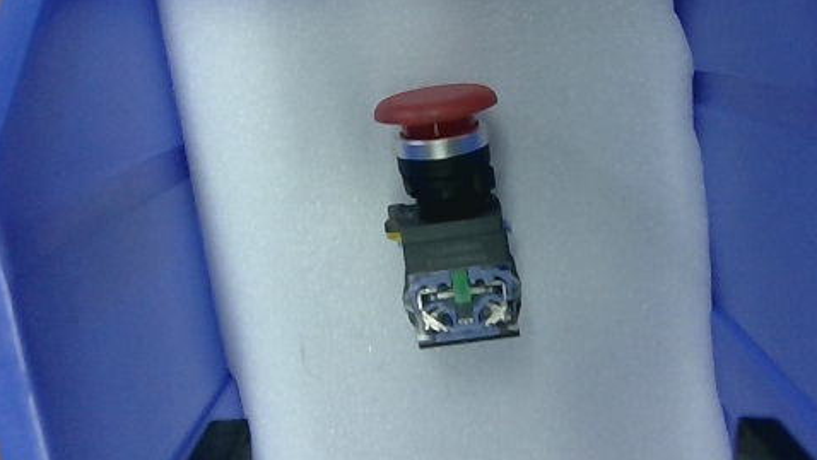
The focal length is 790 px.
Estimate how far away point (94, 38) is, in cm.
21.9
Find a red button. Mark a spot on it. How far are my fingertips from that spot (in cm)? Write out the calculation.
Where the fingertips would meet: pixel (500, 434), depth ~ 16.0 cm
Red button: pixel (440, 112), depth ~ 23.3 cm
Ahead = object depth - fingertip depth = 23.3 - 16.0 = 7.3 cm
Right of the fingertips ~ -1.2 cm
Down from the fingertips ~ -6.9 cm
Distance = sqrt(ahead**2 + right**2 + down**2) = sqrt(7.3**2 + (-1.2)**2 + (-6.9)**2) = 10.1 cm
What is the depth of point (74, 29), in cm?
21.0
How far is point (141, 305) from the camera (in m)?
0.226
